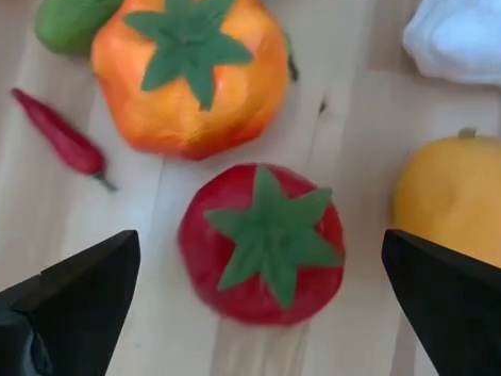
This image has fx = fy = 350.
Question: Vertical offset of the orange tomato near [189, 70] w.r.t. gripper axis, tool frame.
Answer: Up by 5.3 centimetres.

Question: Say how far the tool tip is from the small red tomato near [261, 245].
Answer: 0.5 centimetres.

Question: If the end effector travels 0.98 centimetres straight along where it's pointed, does it stop short of the yellow lemon near [473, 203]? (Y/N)
Answer: Y.

Question: Camera distance of the white garlic near [480, 35]?
Answer: 13.4 centimetres.

Question: Estimate the camera's range to the orange tomato near [189, 70].
Answer: 12.4 centimetres.

Question: Is the yellow lemon near [473, 203] right of the gripper or left of it?
Answer: Right.

